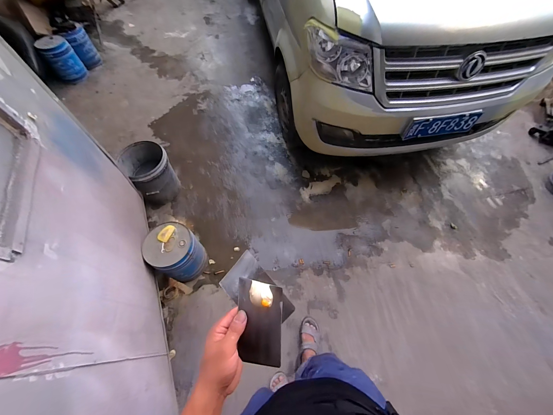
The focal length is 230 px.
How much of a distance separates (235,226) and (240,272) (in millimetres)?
1343

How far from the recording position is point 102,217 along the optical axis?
98.4 centimetres

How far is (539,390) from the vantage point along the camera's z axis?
1.183 m

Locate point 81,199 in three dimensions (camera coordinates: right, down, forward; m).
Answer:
(-0.731, -0.029, 0.880)

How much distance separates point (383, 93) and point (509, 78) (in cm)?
78.7

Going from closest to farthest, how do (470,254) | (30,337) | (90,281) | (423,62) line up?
(30,337) < (90,281) < (423,62) < (470,254)

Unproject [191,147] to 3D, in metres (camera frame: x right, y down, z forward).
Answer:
(-0.773, -0.548, 2.126)

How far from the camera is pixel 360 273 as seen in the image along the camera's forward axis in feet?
5.123

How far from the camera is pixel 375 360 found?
48.14 inches

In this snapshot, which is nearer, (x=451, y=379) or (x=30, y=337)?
(x=30, y=337)

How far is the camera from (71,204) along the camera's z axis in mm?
814

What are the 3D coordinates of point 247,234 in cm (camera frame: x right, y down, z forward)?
(-21.0, 20.0, 171.0)

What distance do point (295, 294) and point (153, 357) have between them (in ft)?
2.614

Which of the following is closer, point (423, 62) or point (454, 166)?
point (423, 62)

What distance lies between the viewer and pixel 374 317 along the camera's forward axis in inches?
54.21

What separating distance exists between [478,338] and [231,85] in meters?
2.965

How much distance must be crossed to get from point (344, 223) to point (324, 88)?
92.2 centimetres

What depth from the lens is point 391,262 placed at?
161.0 cm

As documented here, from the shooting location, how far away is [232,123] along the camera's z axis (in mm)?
2255

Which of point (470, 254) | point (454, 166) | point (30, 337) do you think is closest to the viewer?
point (30, 337)

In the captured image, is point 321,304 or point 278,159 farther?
point 278,159

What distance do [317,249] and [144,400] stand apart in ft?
3.874

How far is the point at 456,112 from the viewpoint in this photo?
1383 mm
